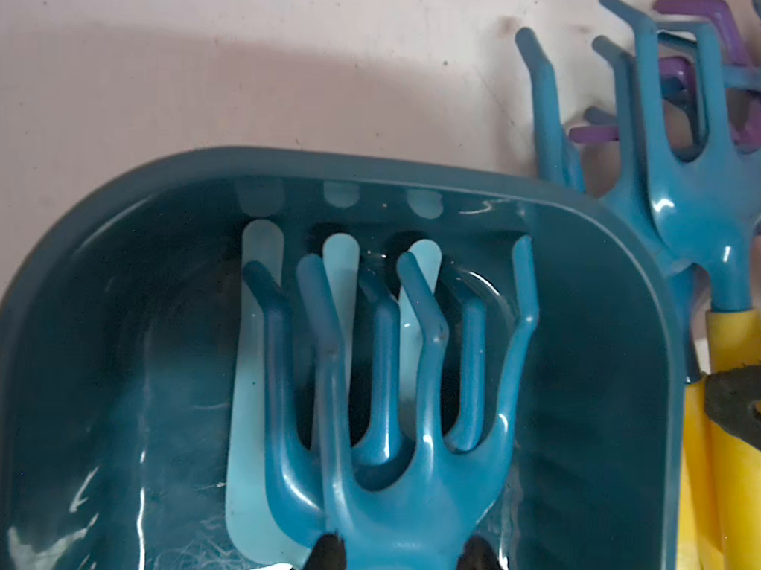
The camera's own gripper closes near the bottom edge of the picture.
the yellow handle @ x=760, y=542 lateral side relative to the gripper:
Right
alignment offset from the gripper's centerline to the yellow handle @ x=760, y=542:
12.7 cm right, then 6.7 cm down
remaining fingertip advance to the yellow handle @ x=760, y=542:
5.5 cm
